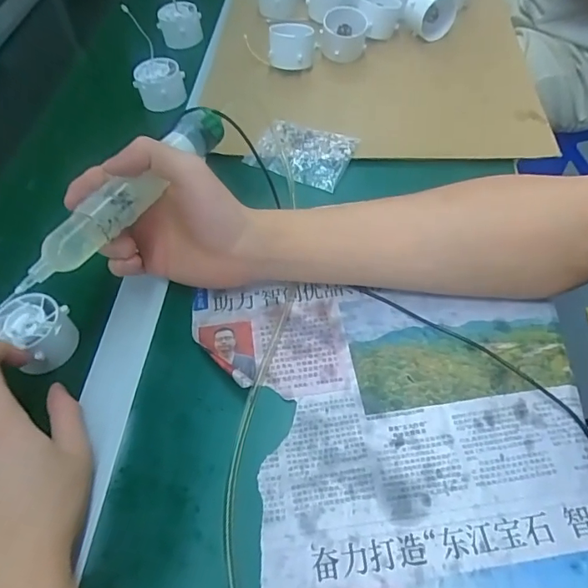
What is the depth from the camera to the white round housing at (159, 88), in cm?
56.7
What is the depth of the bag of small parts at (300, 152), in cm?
48.6
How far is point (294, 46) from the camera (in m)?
0.552
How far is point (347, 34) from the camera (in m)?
0.562
